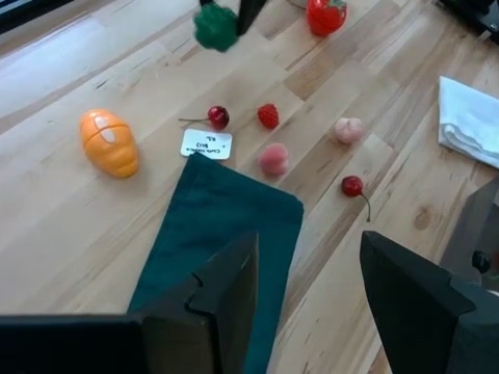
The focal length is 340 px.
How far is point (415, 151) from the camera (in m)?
0.437
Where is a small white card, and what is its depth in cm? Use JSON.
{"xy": [210, 143], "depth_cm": 35.6}
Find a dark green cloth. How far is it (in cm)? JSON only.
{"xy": [224, 206], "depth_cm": 32.2}
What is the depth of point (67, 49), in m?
0.356
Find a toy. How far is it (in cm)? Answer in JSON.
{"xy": [108, 140], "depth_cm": 29.8}
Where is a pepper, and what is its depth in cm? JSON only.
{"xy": [214, 19], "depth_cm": 32.4}
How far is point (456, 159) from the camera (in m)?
0.452
